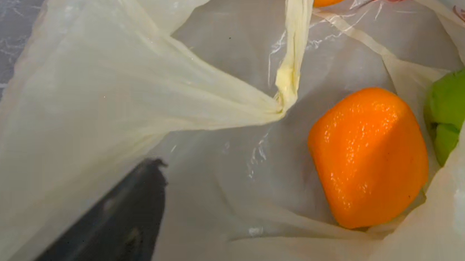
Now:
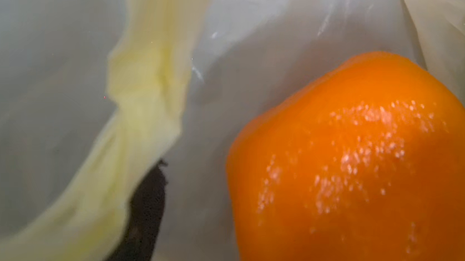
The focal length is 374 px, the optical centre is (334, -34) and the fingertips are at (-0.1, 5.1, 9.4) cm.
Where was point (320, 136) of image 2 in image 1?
[346, 116]
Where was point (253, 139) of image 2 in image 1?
[324, 125]
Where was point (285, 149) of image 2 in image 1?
[332, 121]
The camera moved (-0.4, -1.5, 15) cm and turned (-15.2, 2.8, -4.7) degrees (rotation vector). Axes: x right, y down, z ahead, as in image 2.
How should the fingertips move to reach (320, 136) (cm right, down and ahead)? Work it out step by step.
Match in image 1: (346, 116)
Lens distortion: small
Corrected for the turn = (346, 116) rotated by (15.2, -2.8, 4.7) degrees = (320, 9)
Parallax in y = 9 − 136 = -127 px
Pixels from centre = 9 − (-34) = 43 px
Depth = (focal length × move down − pixels from centre × move ahead) / parallax = (374 × (-1.5) − 43 × 15) / (-127) = (-561 − 645) / (-127) = -1206 / (-127) = 9.5 cm
Right of the camera ≈ -0.3 cm
Down from the camera ≈ 4.1 cm
From the fingertips = (right, down, depth) − fingertips = (-0.3, 4.1, 9.5) − (-0.1, 5.1, 9.4) = (-0.2, -1.0, 0.1) cm
Between the fingers? maybe
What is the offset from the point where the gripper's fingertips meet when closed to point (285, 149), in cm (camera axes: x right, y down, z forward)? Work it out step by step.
Match in image 1: (332, 121)
Lens distortion: small
Corrected for the turn = (332, 121) rotated by (15.2, -2.8, 4.7) degrees = (306, 13)
Parallax in y = 13 − 149 = -136 px
Pixels from centre = 13 − (-34) = 47 px
Depth = (focal length × move down − pixels from centre × move ahead) / parallax = (374 × (-1.5) − 47 × 15) / (-136) = (-561 − 705) / (-136) = -1266 / (-136) = 9.3 cm
Right of the camera ≈ -1.2 cm
Down from the camera ≈ 4.3 cm
From the fingertips = (right, down, depth) − fingertips = (-1.2, 4.3, 9.3) − (-0.1, 5.1, 9.4) = (-1.1, -0.8, -0.1) cm
Between the fingers? yes
